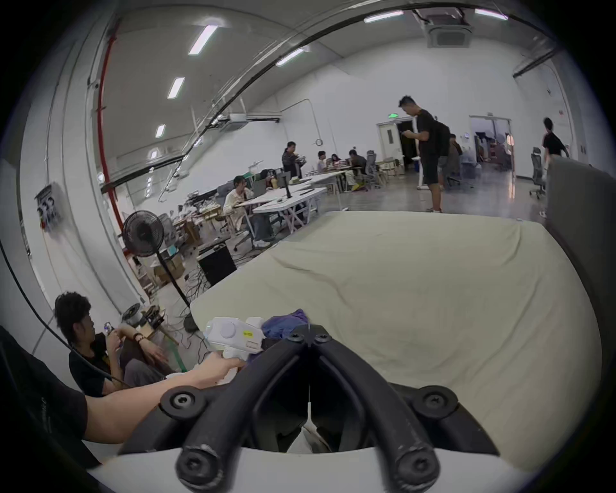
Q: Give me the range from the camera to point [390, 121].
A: Close to 16.9ft.
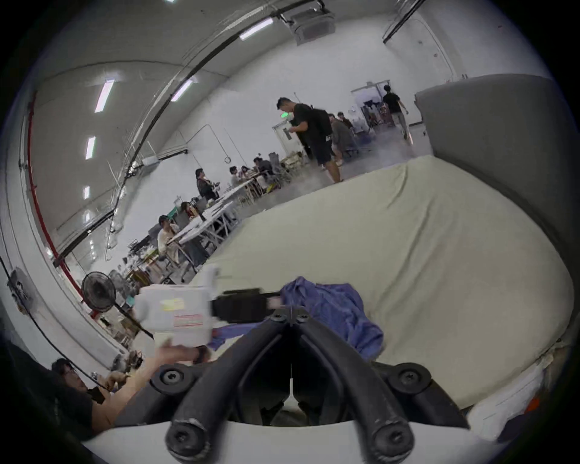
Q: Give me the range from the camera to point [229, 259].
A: Close to 3.7ft.
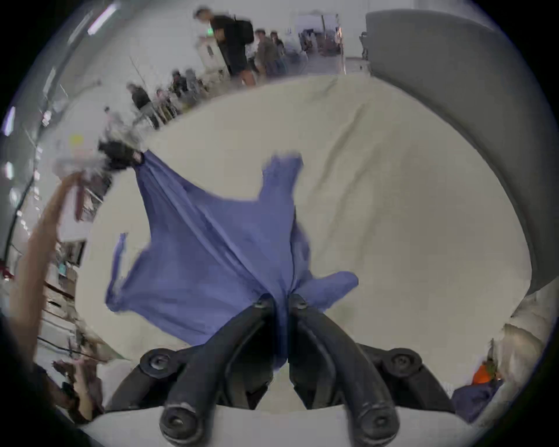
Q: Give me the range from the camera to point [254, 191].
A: Close to 1.1ft.
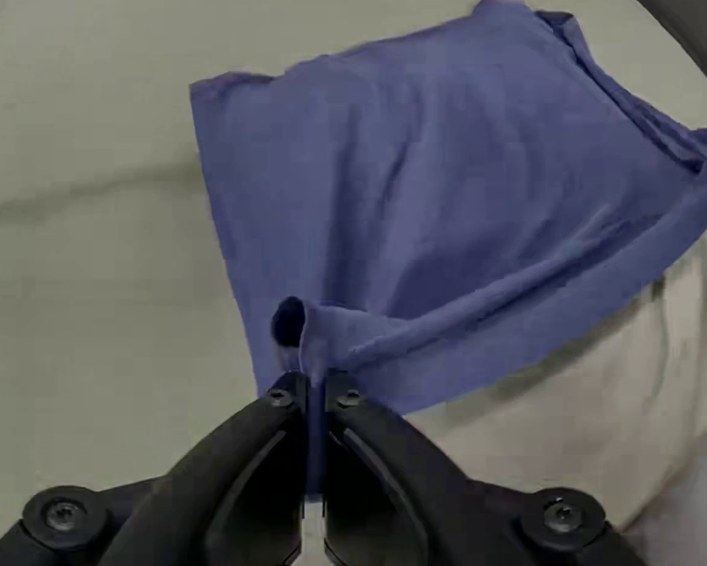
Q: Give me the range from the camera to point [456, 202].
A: Close to 0.9ft.
